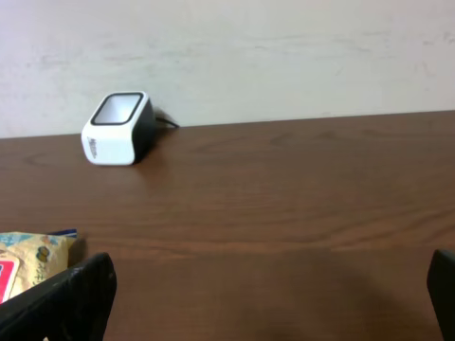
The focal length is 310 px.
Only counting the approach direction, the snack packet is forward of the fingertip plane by 12.8 cm.
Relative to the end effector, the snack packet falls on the left.
